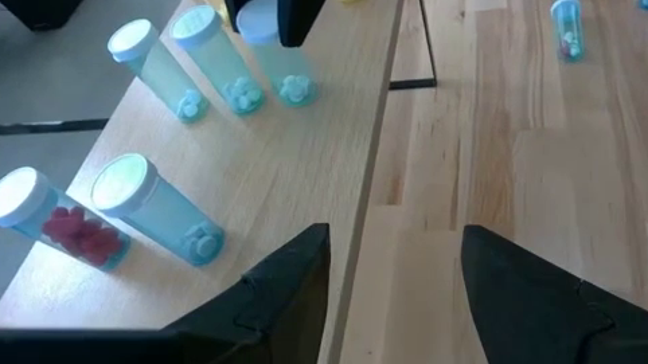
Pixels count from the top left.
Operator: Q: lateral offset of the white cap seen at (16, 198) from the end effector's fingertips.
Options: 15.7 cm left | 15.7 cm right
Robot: 15.7 cm left
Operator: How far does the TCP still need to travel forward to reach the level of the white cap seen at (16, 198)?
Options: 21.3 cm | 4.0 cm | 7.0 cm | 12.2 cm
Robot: 7.0 cm
